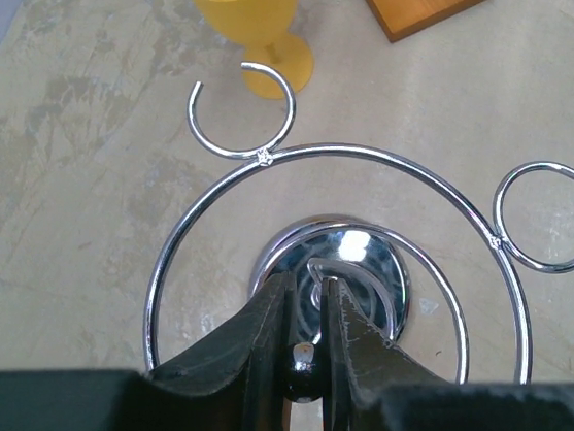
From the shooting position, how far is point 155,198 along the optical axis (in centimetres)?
45.3

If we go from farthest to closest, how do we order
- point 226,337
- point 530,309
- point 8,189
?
point 8,189 → point 530,309 → point 226,337

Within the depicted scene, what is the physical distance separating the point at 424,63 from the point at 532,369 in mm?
303

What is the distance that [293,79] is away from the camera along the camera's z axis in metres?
0.448

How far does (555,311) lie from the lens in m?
0.368

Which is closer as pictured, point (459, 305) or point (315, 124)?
point (459, 305)

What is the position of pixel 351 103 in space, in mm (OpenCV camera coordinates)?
(65, -111, 436)

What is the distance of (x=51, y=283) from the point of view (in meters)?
0.458

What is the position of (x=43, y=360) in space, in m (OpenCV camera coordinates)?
(-0.230, 0.138, 0.445)

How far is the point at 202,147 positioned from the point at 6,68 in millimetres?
244

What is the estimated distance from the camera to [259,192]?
436 mm

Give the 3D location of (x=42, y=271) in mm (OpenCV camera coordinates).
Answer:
(-239, 55, 461)

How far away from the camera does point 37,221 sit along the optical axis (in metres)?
0.471

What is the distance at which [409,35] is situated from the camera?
0.437 meters

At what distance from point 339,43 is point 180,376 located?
1.422 ft

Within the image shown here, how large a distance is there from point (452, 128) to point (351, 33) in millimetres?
143

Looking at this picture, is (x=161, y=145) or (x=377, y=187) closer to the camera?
(x=377, y=187)

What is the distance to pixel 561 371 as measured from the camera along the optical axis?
35.9 cm

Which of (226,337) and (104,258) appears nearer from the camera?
(226,337)

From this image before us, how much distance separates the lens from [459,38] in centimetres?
42.9

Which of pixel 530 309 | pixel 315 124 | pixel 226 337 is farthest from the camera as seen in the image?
pixel 315 124

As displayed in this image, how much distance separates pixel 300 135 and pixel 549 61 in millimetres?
257

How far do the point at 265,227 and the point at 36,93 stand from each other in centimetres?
29.2
